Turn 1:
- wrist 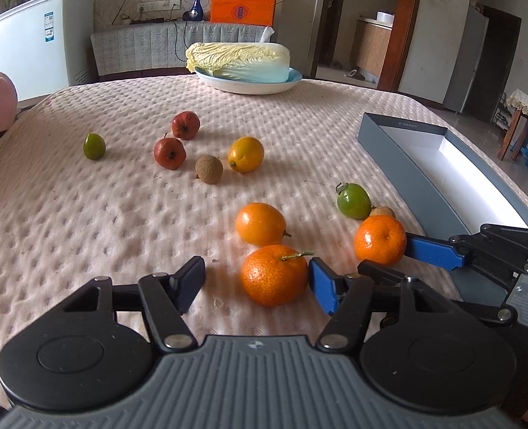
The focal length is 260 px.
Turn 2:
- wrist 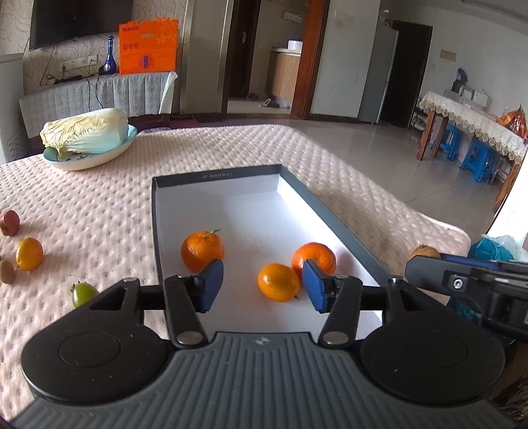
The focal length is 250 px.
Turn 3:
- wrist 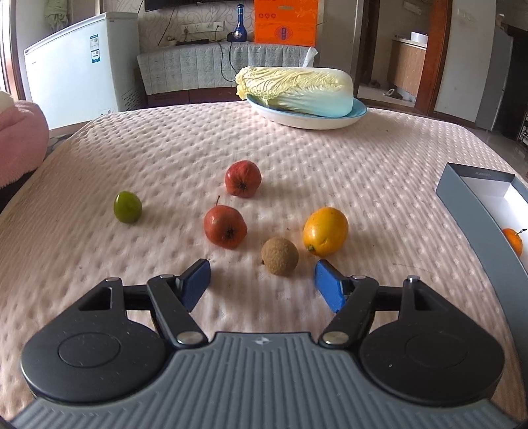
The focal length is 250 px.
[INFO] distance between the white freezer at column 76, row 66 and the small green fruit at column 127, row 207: 1.710 meters
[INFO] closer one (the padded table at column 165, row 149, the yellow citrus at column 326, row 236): the yellow citrus
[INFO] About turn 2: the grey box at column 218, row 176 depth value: 0.305 meters
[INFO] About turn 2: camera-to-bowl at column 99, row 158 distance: 0.339 meters
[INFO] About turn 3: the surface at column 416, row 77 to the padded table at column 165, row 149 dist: 3.147 meters
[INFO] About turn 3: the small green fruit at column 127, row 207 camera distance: 0.187 meters
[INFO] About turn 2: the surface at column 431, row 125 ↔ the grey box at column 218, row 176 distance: 2.565 meters
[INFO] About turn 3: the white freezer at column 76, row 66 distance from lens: 1.073 meters
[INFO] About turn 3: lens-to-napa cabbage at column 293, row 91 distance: 0.349 meters
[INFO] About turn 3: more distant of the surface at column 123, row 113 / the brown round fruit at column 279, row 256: the surface at column 123, row 113
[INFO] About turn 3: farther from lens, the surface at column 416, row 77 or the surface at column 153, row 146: the surface at column 416, row 77
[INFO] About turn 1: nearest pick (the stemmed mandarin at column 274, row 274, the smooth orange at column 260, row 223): the stemmed mandarin
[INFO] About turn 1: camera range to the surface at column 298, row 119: 0.365 meters
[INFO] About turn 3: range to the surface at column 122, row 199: 0.185 meters
